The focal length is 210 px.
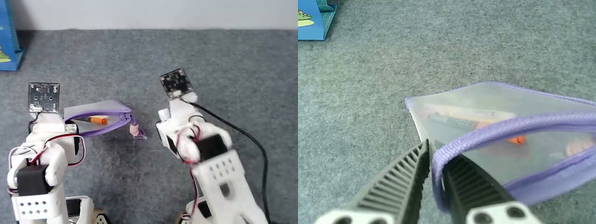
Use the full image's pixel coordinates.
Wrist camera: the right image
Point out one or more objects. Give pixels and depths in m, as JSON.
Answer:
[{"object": "pouch", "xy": [494, 112], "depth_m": 0.266}]

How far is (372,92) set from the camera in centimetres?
31.9

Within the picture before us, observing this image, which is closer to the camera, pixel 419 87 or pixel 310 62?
pixel 419 87

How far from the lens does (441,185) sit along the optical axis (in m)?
0.12

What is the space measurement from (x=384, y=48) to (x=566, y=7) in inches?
12.45

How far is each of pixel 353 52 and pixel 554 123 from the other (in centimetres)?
33.6

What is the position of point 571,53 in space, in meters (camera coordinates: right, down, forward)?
(0.193, -0.090, 0.324)

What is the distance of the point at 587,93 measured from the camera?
29.8cm

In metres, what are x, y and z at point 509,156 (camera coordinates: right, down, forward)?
(0.075, 0.052, 0.250)

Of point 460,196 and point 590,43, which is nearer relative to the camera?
point 460,196

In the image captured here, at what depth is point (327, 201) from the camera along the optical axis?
26.6 centimetres

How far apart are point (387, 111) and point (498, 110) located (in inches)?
6.16

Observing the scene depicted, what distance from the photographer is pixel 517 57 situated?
327 millimetres

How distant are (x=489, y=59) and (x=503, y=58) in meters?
0.02

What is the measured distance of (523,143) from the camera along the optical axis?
253mm

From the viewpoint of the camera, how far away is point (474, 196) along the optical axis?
3.46 inches

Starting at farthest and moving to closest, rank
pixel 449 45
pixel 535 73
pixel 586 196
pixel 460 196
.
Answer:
1. pixel 449 45
2. pixel 535 73
3. pixel 586 196
4. pixel 460 196

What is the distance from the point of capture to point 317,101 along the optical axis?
0.32 metres
